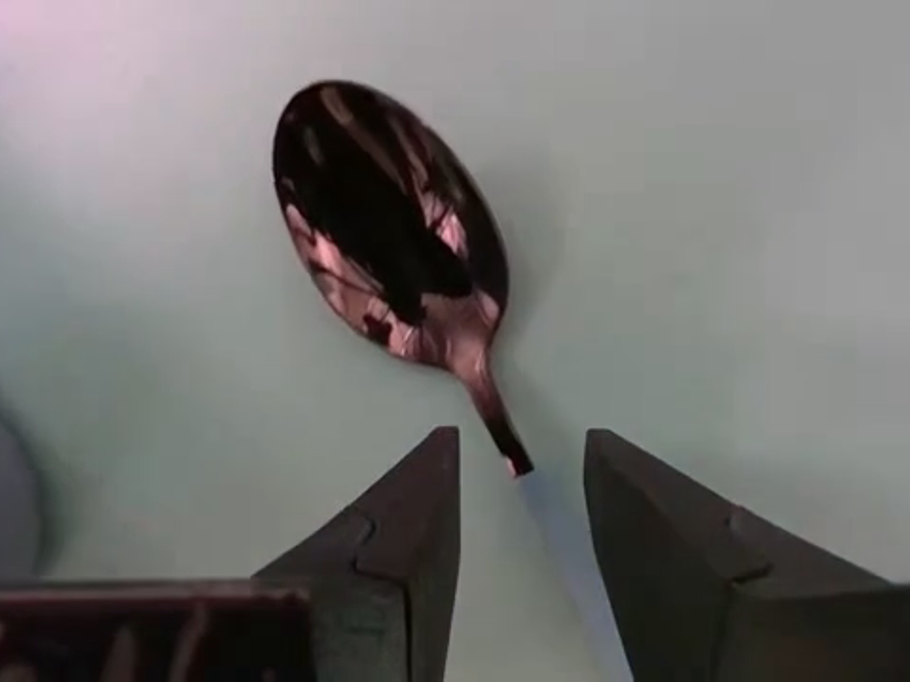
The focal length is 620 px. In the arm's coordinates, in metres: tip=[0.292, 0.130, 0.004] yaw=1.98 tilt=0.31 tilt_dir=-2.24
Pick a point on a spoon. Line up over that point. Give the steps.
Spoon: pixel (393, 216)
Spot straight below the gripper: (526, 446)
Offset right in the picture ~ -0.021 m
Offset up in the picture ~ 0.041 m
Picture right, in the arm's axes = (cos(yaw), sin(yaw)) = (cos(1.98), sin(1.98)) = (-0.398, 0.917)
Picture up, in the arm's axes = (-sin(yaw), cos(yaw)) = (-0.917, -0.398)
Move = offset right * picture right + offset up * picture up = -0.021 * (-0.398, 0.917) + 0.041 * (-0.917, -0.398) = (-0.029, -0.036) m
Goal = tip + move = (0.292, 0.130) + (-0.029, -0.036) = (0.263, 0.094) m
Length of the move = sqrt((-0.029)**2 + (-0.036)**2) = 0.046 m
Lined up before moving (within 0.02 m)? 0.046 >= 0.02, so no
